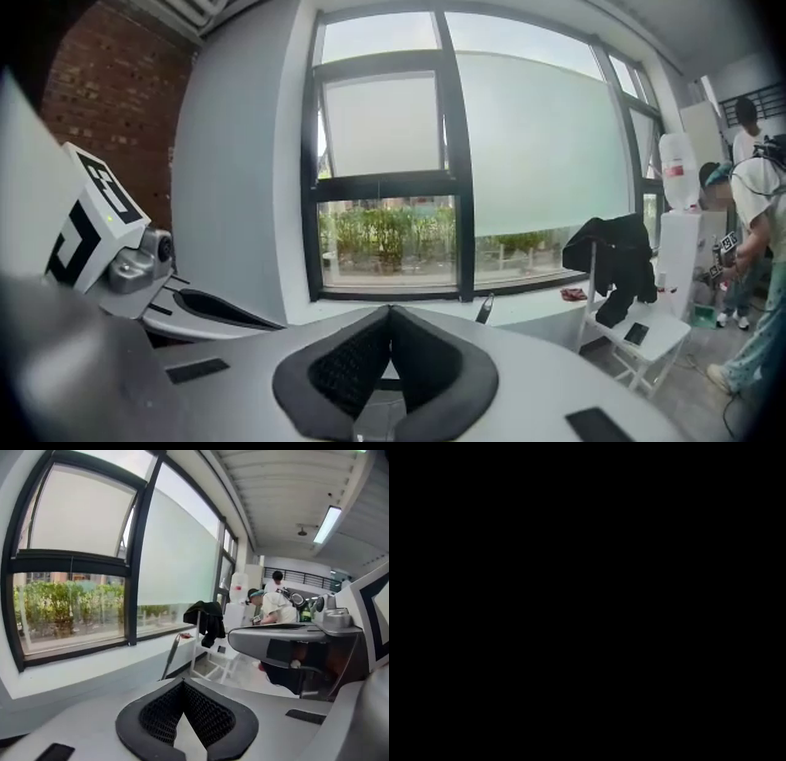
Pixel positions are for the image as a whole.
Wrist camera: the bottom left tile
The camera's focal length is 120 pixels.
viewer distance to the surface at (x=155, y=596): 1156 millimetres.
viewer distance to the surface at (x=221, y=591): 2493 millimetres.
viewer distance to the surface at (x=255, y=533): 2948 millimetres.
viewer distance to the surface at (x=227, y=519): 2214 millimetres.
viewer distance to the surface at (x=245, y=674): 1335 millimetres.
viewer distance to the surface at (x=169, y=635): 1319 millimetres.
